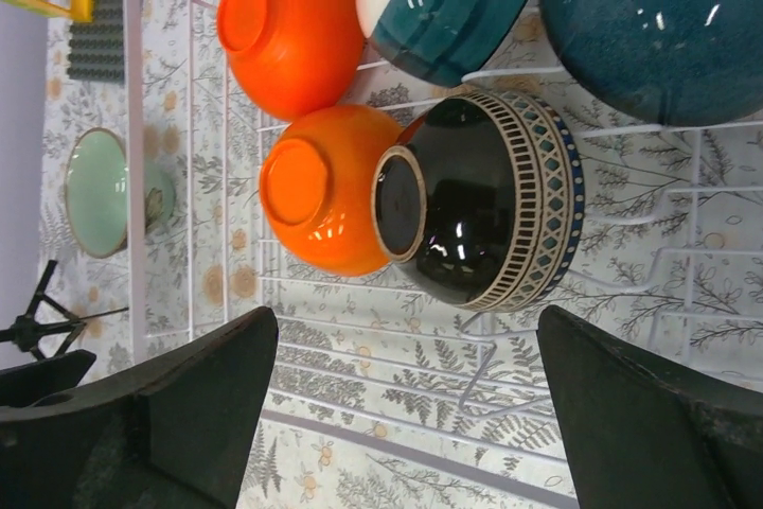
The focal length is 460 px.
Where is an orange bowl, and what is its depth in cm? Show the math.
Pixel: (290, 39)
Edge pixels: (228, 60), (359, 60)
Apparent size = 359 - 228 = 131 px
Actual size ≈ 8.7 cm
Distance from the camera = focal length × actual size / apparent size = 460 × 8.7 / 131 = 30.5 cm
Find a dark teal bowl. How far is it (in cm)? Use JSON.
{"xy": [690, 63], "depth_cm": 14.6}
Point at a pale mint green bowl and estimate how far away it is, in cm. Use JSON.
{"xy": [96, 163], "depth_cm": 44.6}
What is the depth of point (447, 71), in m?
0.212
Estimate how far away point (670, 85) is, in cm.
15.5
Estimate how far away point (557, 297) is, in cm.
27.8
